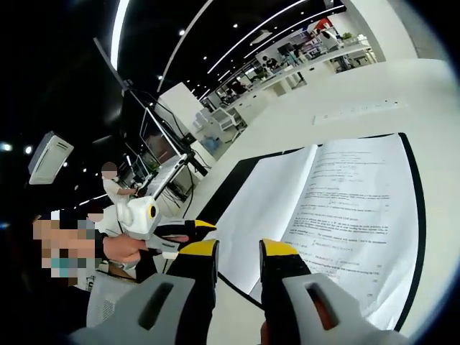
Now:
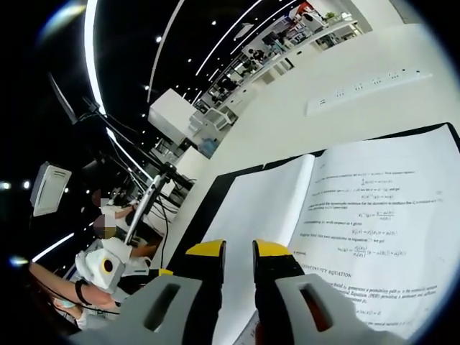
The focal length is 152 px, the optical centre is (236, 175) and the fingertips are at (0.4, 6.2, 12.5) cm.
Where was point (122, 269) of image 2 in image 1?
[159, 219]
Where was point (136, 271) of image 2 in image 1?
[171, 221]
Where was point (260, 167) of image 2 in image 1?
[280, 153]
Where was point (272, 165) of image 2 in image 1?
[288, 152]
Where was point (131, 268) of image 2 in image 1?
[165, 219]
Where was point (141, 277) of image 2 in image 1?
[177, 227]
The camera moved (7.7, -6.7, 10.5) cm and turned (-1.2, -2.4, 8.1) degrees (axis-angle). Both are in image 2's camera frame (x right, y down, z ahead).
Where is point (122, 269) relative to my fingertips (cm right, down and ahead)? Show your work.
In image 1: (159, 219)
Lens distortion: too large to triangulate
Depth ≈ 18.2 cm
Right of the camera ≈ -21.3 cm
Down from the camera ≈ 17.7 cm
Offset = (right, down, depth) − fingertips = (-21.3, 17.7, 18.2) − (0.4, 6.2, 12.5) = (-21.7, 11.5, 5.7) cm
Between the fingers? no
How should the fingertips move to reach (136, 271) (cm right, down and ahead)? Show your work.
In image 1: (171, 221)
Lens distortion: too large to triangulate
Depth ≈ 19.7 cm
Right of the camera ≈ -18.9 cm
Down from the camera ≈ 18.1 cm
Offset = (right, down, depth) − fingertips = (-18.9, 18.1, 19.7) − (0.4, 6.2, 12.5) = (-19.3, 11.9, 7.2) cm
Between the fingers? no
